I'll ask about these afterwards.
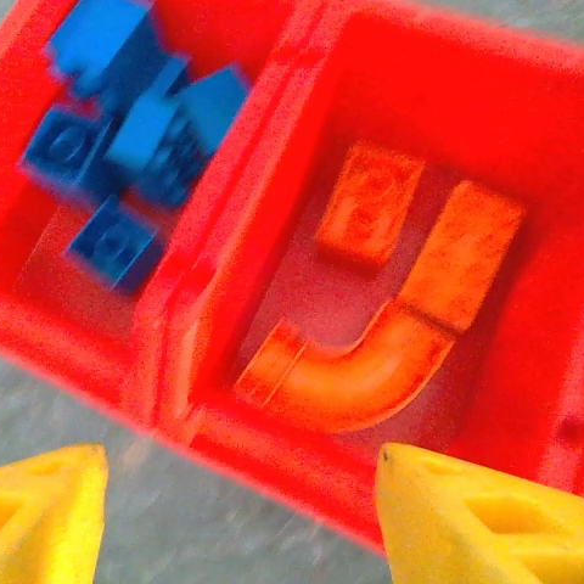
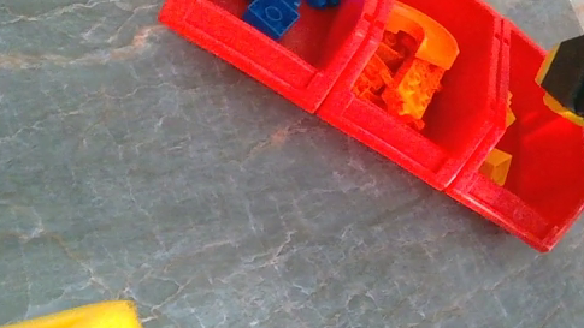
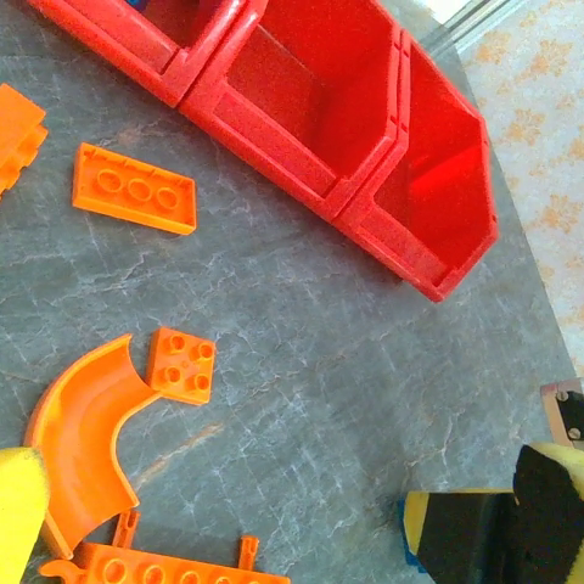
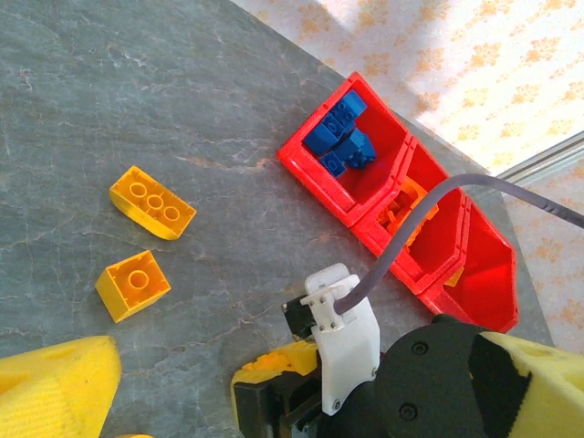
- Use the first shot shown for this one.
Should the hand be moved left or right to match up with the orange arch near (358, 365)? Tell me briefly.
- Right, as far as I can tell.
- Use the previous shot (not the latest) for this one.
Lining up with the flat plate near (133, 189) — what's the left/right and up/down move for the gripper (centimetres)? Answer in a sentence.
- Jog 7.6 centimetres to the left and 1.2 centimetres up.
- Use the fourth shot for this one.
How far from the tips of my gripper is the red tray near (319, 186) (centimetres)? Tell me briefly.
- 32.0 centimetres away.
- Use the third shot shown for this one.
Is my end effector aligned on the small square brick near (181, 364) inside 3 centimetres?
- nope
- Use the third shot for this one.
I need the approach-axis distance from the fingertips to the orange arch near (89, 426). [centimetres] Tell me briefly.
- About 7.9 centimetres along the axis.
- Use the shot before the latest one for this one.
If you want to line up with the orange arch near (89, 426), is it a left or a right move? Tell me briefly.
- Left, judging by the image.
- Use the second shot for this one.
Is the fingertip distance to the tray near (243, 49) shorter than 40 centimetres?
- yep
